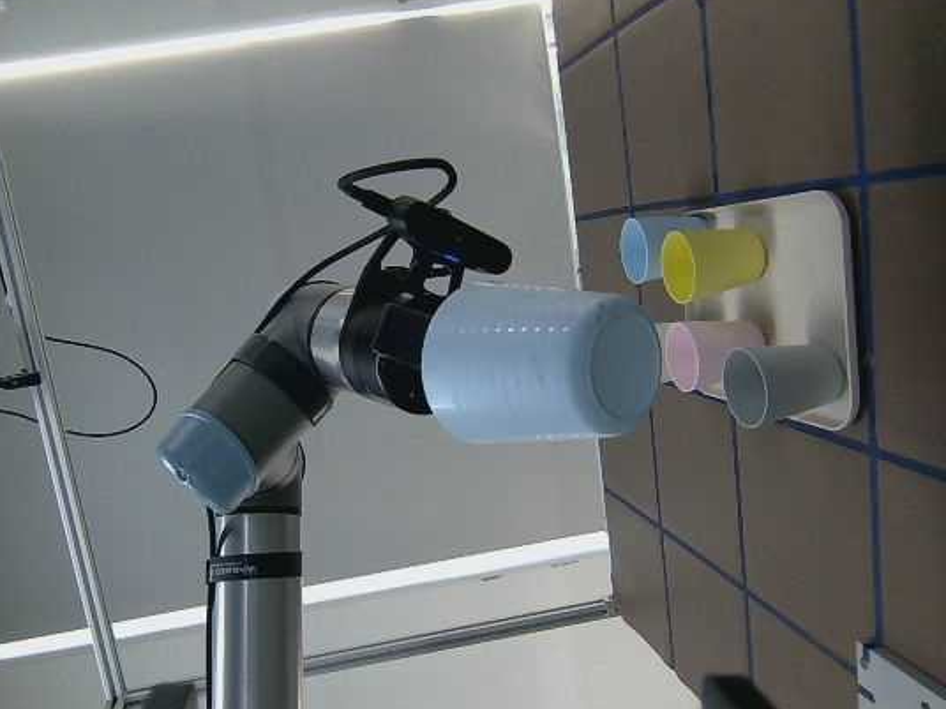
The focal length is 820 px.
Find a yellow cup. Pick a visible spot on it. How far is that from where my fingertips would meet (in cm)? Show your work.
Where the fingertips would meet: pixel (445, 699), depth ≈ 16.0 cm
Yellow cup: pixel (705, 263), depth ≈ 82.7 cm
Ahead = object depth - fingertip depth = 82.7 - 16.0 = 66.7 cm
Right of the fingertips ≈ 31.1 cm
Down from the fingertips ≈ -19.9 cm
Straight-line distance = √(ahead² + right² + down²) = √(66.7² + 31.1² + (-19.9)²) = 76.2 cm
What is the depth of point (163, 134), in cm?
235.3
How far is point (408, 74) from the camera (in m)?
2.365
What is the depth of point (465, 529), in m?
2.575
